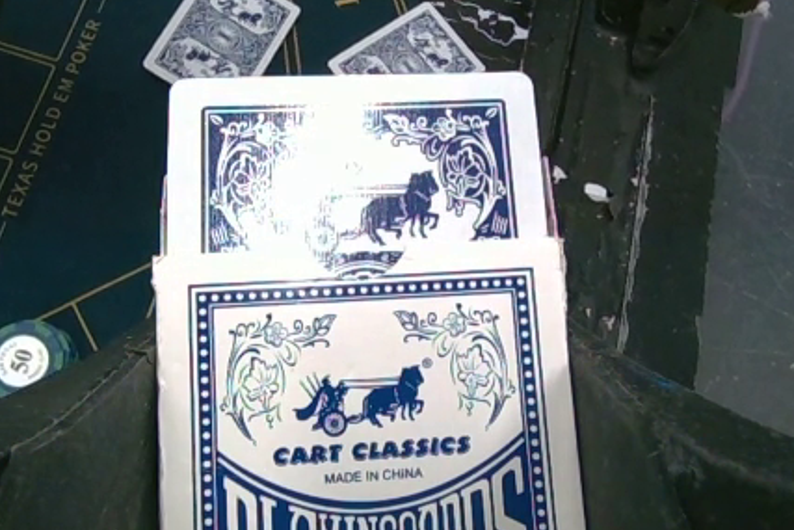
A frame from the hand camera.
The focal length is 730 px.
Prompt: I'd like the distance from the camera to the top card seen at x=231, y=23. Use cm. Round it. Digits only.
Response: 46

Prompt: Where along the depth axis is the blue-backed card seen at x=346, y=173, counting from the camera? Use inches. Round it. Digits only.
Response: 5

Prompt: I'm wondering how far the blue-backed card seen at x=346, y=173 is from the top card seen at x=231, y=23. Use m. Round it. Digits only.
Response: 0.37

